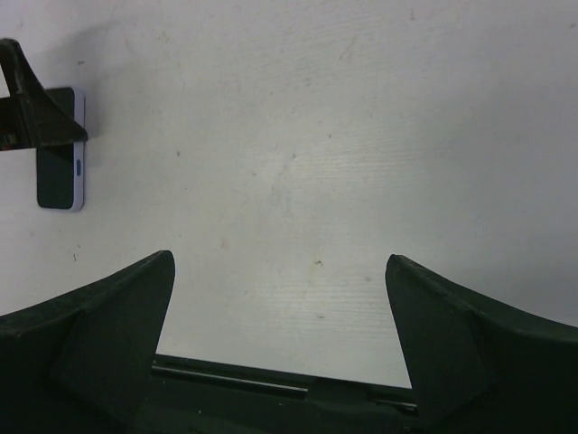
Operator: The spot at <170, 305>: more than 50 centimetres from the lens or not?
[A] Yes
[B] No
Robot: B
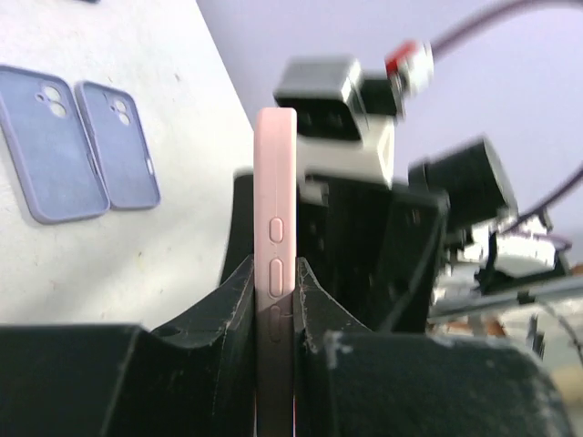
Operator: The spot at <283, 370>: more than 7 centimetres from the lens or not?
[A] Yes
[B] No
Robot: A
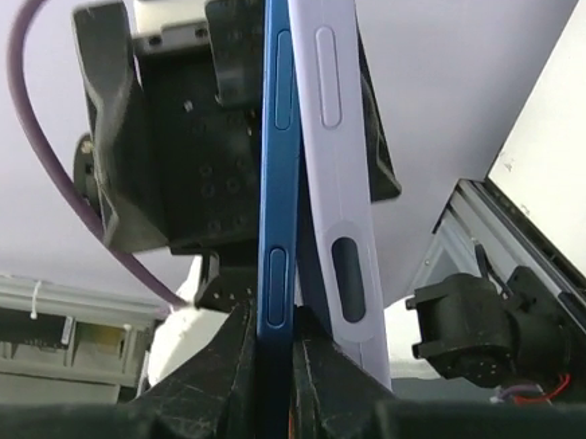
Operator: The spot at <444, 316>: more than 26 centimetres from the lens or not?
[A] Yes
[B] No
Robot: A
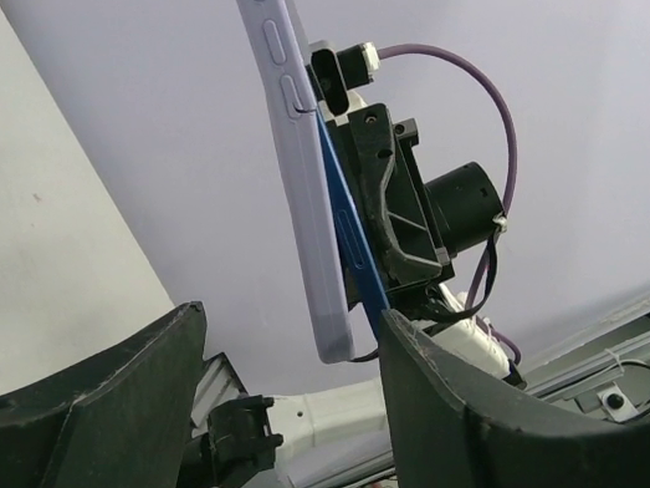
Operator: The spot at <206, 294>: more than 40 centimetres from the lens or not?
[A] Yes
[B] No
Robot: A
